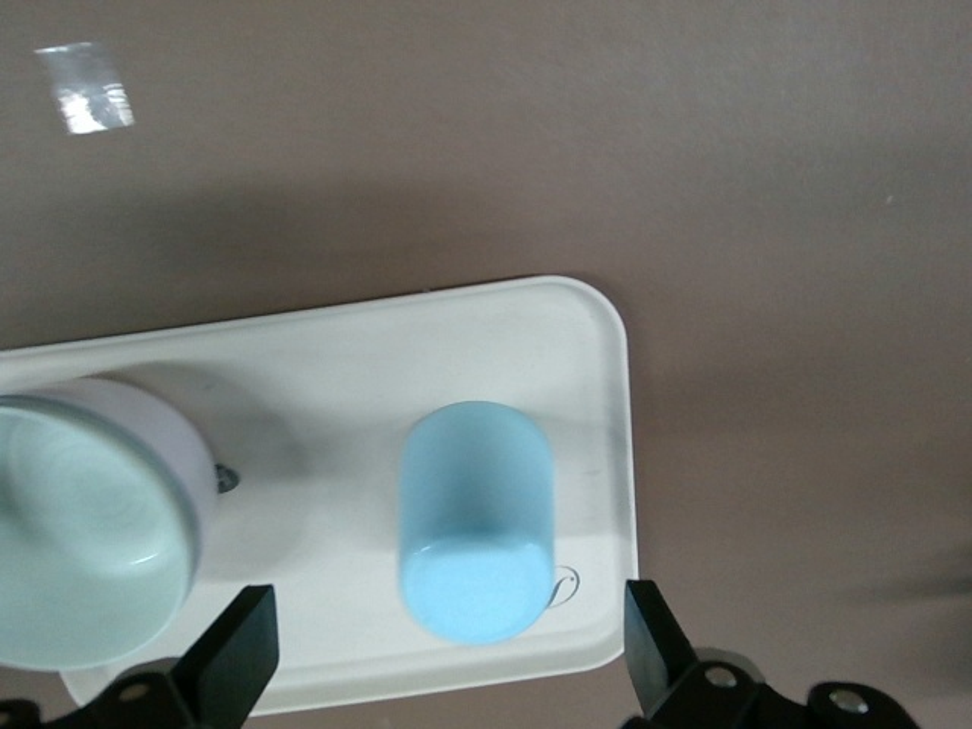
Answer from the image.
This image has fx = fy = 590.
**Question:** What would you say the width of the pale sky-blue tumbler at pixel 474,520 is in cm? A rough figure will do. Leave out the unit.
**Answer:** 6

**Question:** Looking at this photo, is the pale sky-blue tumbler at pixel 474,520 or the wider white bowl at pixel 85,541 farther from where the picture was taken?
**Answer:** wider white bowl

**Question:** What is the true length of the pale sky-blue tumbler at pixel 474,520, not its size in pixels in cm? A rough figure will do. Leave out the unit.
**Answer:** 10

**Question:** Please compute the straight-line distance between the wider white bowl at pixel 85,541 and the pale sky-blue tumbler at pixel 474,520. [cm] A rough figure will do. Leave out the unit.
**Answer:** 20

